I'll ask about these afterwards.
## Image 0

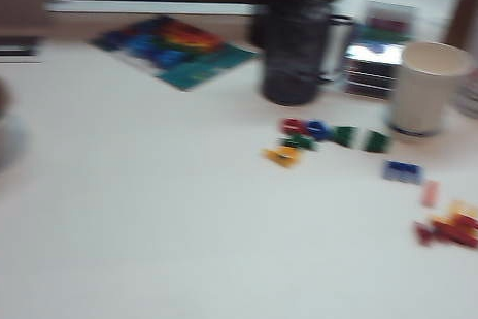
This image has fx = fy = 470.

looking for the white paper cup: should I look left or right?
Right

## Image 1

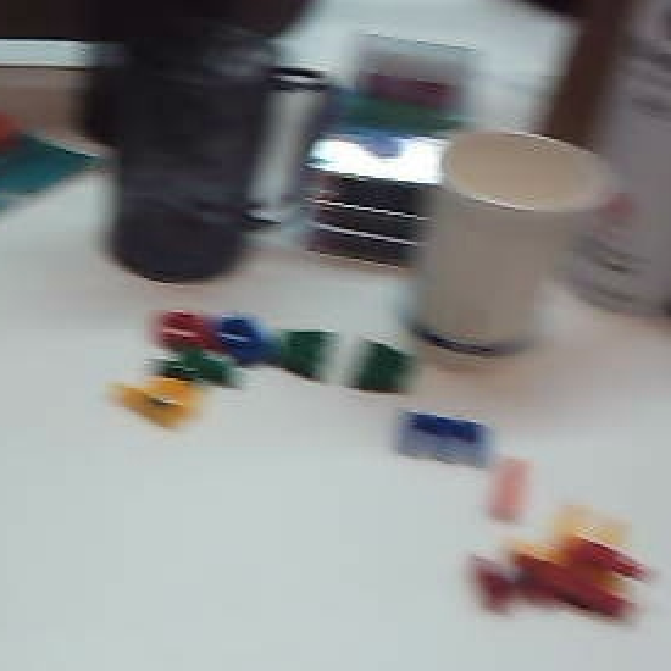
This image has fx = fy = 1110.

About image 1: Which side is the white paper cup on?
Right

